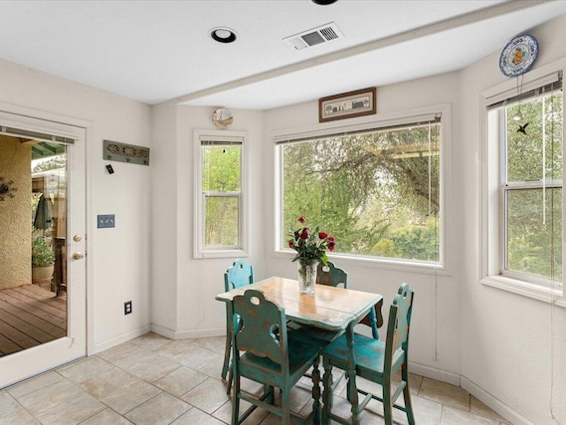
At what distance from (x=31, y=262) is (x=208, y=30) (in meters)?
2.41

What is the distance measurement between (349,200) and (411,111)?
99 centimetres

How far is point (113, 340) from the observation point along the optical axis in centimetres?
307

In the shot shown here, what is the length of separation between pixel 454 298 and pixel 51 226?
3.55 meters

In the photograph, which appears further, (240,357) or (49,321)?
(49,321)

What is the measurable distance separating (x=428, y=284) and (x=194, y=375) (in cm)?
215

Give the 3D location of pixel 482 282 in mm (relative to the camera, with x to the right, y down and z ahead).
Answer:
(1479, 516, 2241)

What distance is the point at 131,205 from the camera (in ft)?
10.7

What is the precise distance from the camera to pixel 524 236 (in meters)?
2.10

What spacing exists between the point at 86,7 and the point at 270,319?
2095 millimetres

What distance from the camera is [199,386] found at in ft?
7.87

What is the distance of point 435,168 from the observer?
2.62 meters

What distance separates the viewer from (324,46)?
85.8 inches

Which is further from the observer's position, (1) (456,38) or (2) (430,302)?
(2) (430,302)

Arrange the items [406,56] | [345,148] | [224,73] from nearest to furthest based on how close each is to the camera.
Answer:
[406,56] → [224,73] → [345,148]

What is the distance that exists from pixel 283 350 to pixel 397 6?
2.06 metres

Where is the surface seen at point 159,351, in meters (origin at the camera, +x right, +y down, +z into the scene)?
(-1.23, 1.39, 2.97)

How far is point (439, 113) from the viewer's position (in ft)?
8.30

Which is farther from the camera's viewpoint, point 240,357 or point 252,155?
point 252,155

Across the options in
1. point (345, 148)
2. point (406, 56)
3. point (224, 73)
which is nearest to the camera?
point (406, 56)

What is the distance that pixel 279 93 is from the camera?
2.92 meters

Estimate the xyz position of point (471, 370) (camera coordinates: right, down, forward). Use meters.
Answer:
(1.46, 1.22, 2.34)

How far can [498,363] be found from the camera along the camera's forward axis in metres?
2.13
